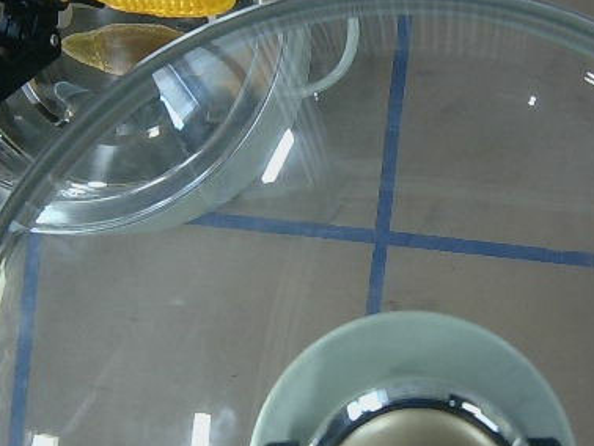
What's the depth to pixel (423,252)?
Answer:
504 mm
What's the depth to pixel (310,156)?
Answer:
455 mm
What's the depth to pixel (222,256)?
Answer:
455 mm
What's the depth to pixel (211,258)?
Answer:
453 mm
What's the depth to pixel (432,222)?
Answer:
497 mm
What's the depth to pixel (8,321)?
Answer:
210 mm
